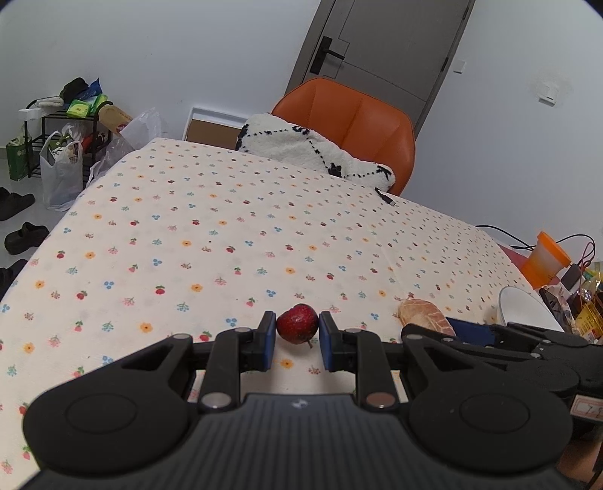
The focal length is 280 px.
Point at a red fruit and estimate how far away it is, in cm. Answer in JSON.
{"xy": [298, 323], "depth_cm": 14.9}
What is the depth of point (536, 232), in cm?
80.0
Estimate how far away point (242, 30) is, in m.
1.140
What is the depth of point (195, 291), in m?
0.183
